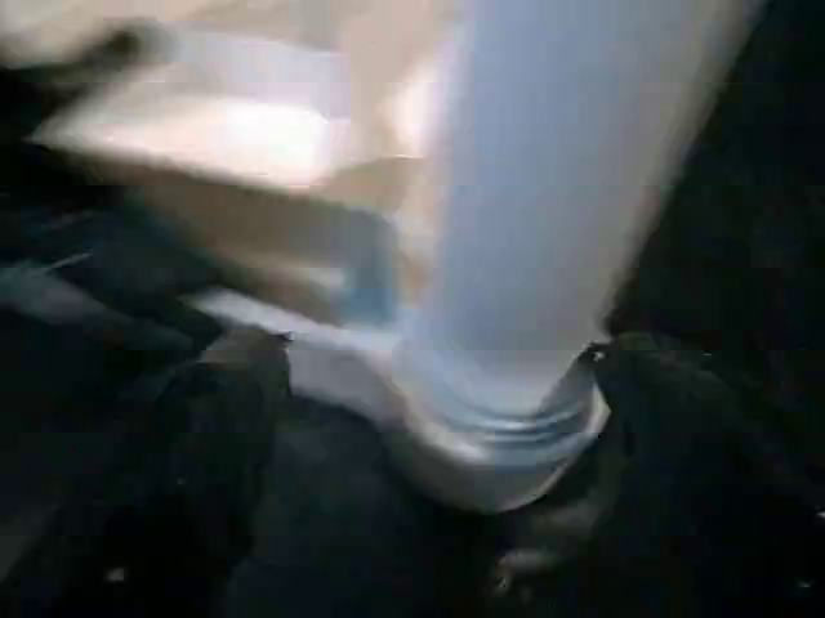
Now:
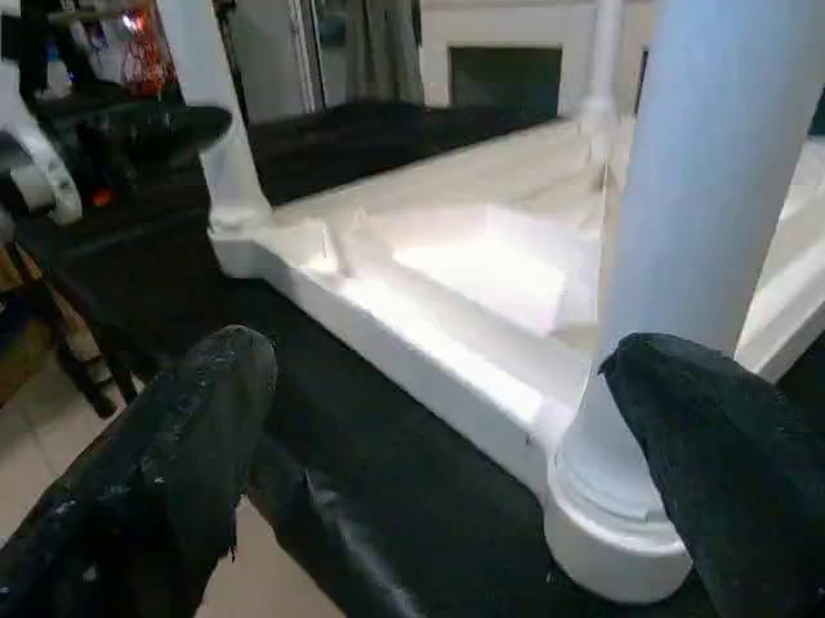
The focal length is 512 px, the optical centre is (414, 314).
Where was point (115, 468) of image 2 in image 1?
on the gripper
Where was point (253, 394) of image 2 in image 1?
on the gripper
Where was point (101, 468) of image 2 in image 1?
on the gripper
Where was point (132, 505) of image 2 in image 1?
on the gripper
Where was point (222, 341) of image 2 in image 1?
on the gripper
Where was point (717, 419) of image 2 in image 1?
on the gripper
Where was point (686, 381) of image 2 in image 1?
on the gripper
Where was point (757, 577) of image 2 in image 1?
on the gripper
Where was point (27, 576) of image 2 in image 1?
on the gripper
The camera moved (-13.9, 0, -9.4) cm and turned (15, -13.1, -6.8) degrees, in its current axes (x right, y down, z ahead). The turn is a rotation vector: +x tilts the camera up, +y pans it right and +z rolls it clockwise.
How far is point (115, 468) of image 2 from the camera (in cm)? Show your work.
In image 1: it moves with the camera, so can't triangulate
Depth by eye ≈ 6.2 cm
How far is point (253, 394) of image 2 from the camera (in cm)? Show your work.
In image 1: it moves with the camera, so can't triangulate
Depth by eye ≈ 8.6 cm
